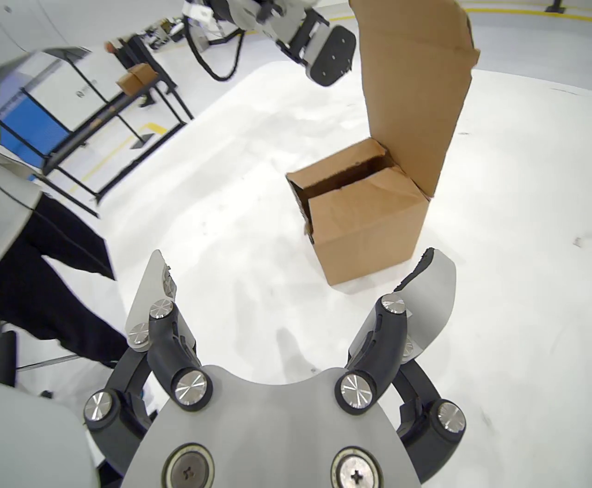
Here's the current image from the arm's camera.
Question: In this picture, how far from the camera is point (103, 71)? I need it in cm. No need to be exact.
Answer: 312 cm.

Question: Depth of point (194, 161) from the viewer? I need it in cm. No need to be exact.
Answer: 45 cm.

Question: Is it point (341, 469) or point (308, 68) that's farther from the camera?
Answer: Point (308, 68).

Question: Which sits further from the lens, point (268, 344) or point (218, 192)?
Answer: Point (218, 192).

